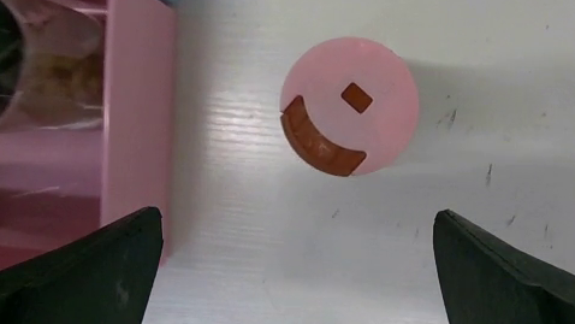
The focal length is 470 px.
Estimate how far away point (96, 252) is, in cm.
10.6
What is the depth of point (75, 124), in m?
0.24
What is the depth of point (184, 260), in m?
0.28
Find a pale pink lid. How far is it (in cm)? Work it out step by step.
Pixel: (349, 93)
Endpoints: (280, 106), (418, 106)
Span in the image = 418 - 280 = 138 px
Real span ~ 4.5 cm
Depth = focal length * real span / span in the image = 470 * 4.5 / 138 = 15.3 cm
